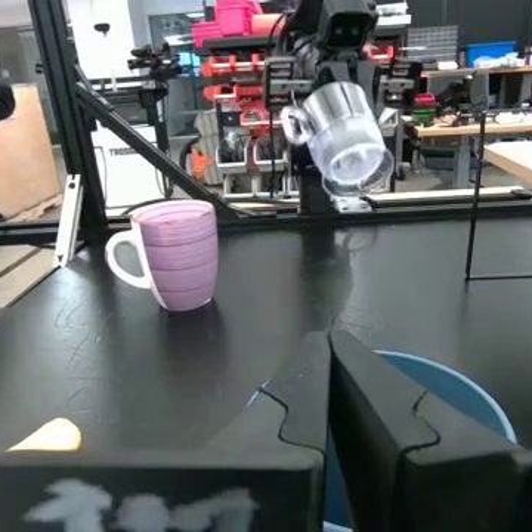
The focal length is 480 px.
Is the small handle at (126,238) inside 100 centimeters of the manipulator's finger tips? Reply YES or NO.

YES

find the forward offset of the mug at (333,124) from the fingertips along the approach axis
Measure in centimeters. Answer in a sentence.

For the fingertips to be even with the mug at (333,124), the arm must advance 36.5 centimeters.

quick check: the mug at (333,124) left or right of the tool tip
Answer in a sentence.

To line up with the mug at (333,124), the gripper must shift right.

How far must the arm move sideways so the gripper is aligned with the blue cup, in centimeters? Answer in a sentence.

In the left-right direction, the blue cup is displaced from the claw by 4.9 centimeters right.

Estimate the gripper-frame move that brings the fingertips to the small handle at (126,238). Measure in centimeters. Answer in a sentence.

The TCP reaches the small handle at (126,238) after a tool-frame translation of 17.6 centimeters left, 9.6 centimeters down and 39.6 centimeters forward.

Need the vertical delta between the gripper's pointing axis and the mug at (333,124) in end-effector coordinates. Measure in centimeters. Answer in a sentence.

To line the gripper up with the mug at (333,124) in its own frame, it must move 2.4 centimeters up.

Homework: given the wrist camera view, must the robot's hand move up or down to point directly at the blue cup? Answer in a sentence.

Judging by the wrist camera, the tool tip reaches alignment with the blue cup by moving down.

